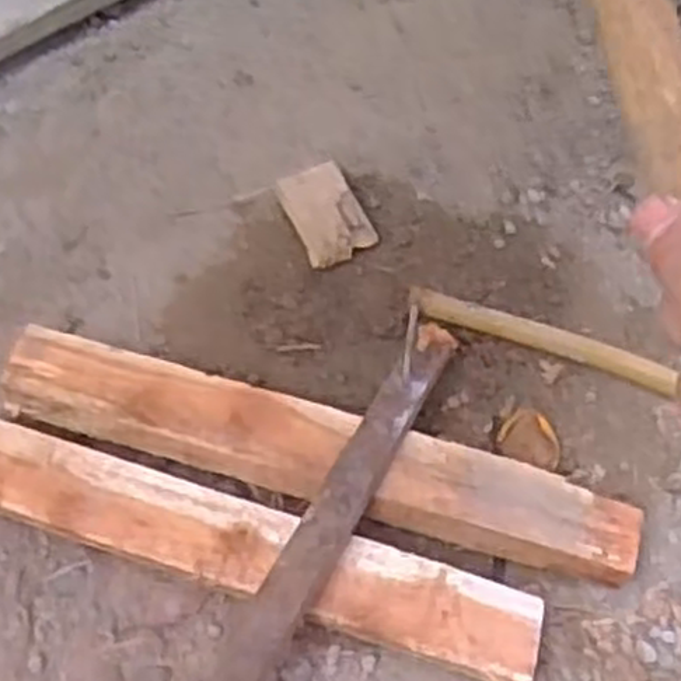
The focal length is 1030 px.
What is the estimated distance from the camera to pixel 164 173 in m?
0.893

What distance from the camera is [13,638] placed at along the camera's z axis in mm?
670

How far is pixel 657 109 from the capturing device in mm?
333

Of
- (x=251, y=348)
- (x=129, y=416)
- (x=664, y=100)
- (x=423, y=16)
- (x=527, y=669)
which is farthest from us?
(x=423, y=16)

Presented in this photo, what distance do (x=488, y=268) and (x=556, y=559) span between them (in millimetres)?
267

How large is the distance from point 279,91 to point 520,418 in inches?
15.52

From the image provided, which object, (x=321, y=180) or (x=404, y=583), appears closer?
(x=404, y=583)

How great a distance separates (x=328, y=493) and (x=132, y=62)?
50.1 centimetres

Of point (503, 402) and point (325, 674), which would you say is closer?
point (325, 674)

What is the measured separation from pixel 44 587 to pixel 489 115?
56.5 centimetres

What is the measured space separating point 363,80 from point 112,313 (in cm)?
33.9

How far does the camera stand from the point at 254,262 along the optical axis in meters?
0.843

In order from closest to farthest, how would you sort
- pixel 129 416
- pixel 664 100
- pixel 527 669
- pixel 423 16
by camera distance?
pixel 664 100, pixel 527 669, pixel 129 416, pixel 423 16

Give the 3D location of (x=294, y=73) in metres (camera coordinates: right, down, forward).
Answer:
(-0.043, -0.254, 0.968)

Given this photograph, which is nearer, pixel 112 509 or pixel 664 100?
pixel 664 100

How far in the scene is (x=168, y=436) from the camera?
2.315 ft

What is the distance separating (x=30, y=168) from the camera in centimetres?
88.6

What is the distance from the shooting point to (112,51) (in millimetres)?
959

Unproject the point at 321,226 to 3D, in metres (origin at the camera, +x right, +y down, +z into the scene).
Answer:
(-0.016, -0.094, 0.841)

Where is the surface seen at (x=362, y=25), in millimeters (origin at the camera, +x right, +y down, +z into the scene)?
(21, -311, 1006)

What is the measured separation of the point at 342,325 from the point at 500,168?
227mm

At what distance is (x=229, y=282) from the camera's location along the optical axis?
832 millimetres

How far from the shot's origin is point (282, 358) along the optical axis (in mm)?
792
